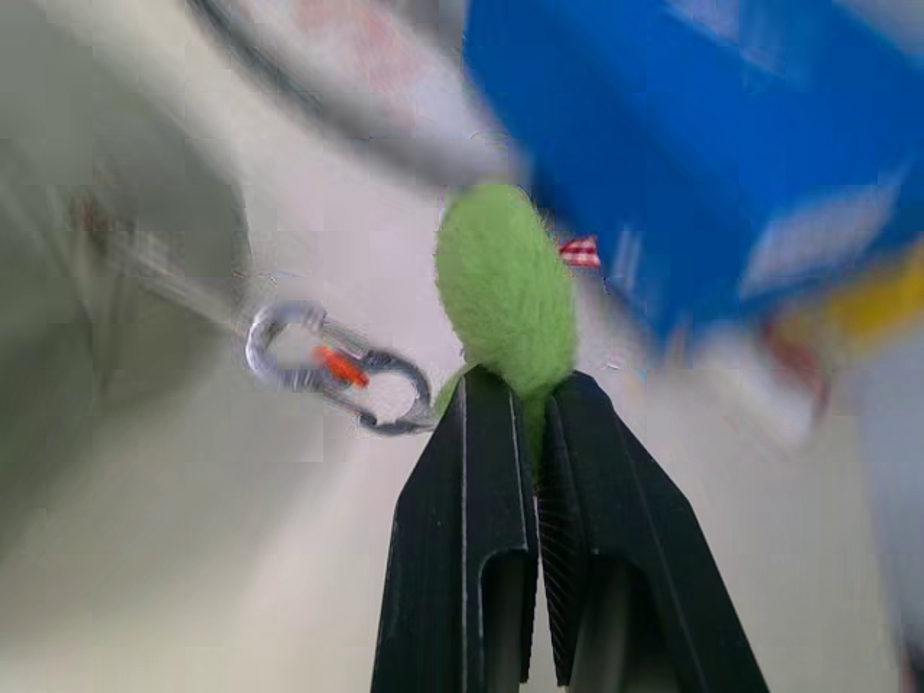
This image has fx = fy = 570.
the green plush keychain at 506,289_width ... 1.9 cm
